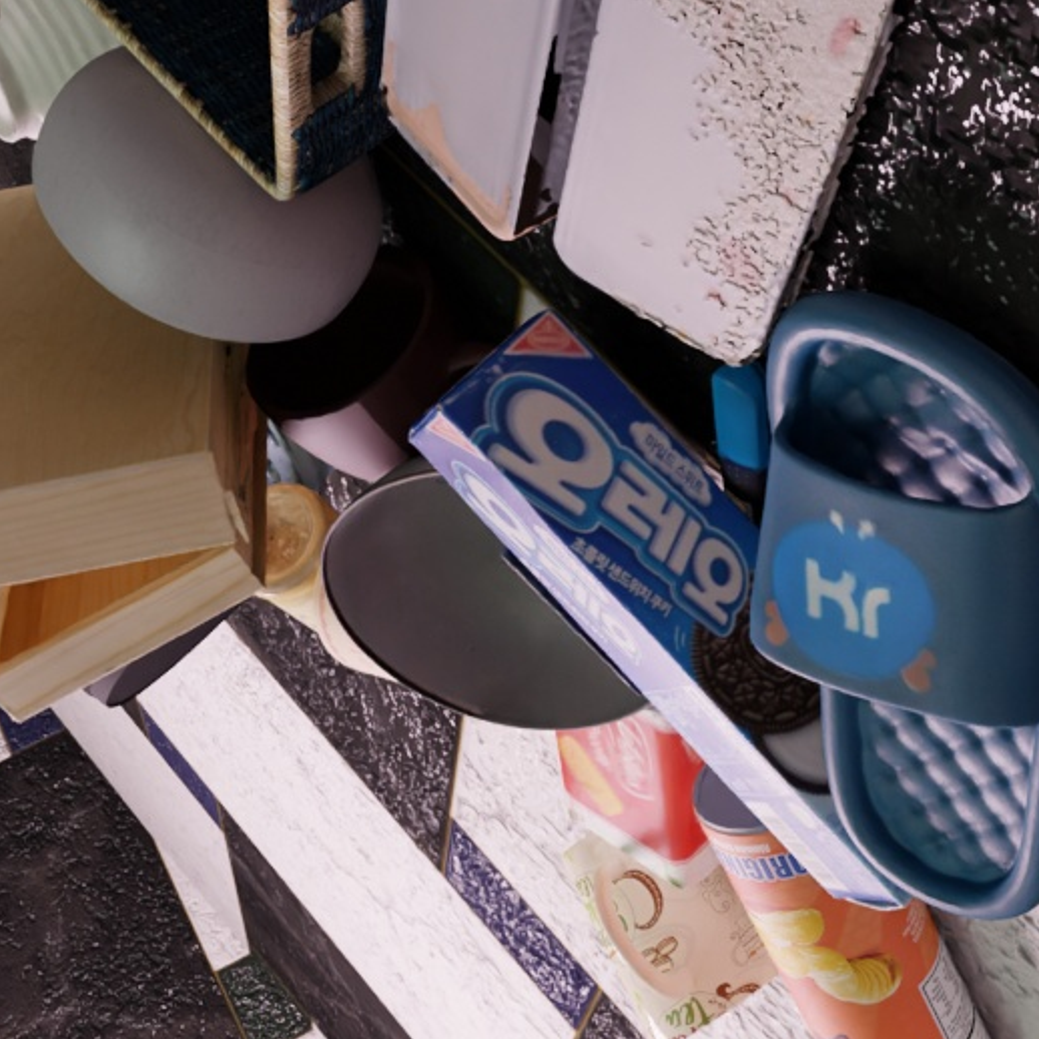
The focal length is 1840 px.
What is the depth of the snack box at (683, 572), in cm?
62.7
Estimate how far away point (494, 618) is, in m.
0.702
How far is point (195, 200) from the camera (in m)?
0.662
